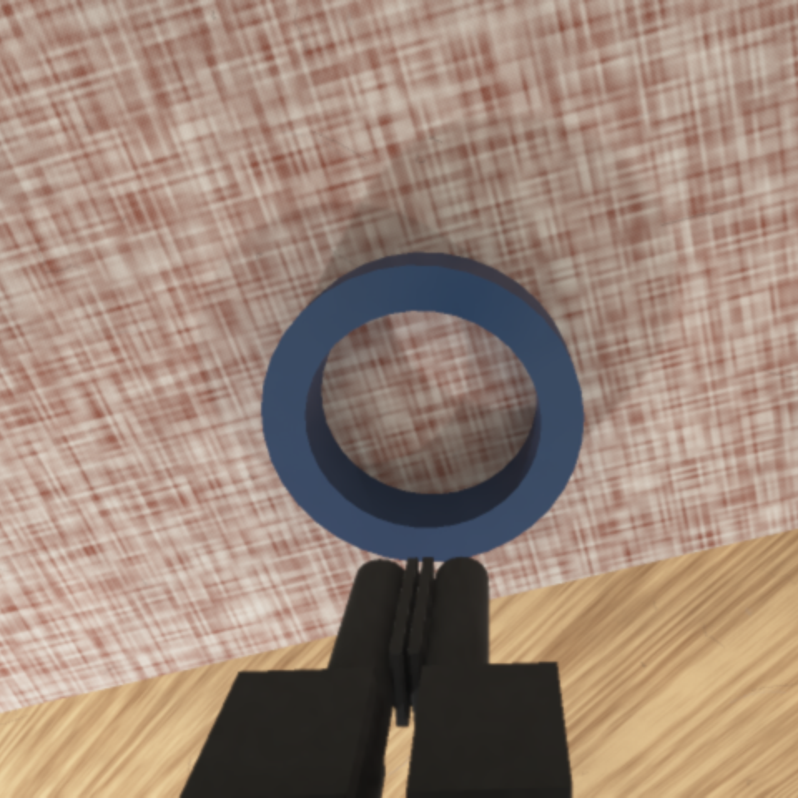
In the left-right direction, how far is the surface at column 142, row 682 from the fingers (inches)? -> Left by 5.2 in.
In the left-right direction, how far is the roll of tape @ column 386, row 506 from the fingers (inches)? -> Left by 0.9 in.
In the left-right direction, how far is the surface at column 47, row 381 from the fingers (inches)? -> Left by 5.5 in.
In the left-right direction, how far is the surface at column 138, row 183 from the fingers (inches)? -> Left by 3.8 in.
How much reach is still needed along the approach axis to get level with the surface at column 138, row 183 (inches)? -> Around 4.4 in.
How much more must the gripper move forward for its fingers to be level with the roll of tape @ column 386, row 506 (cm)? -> Around 9.8 cm.
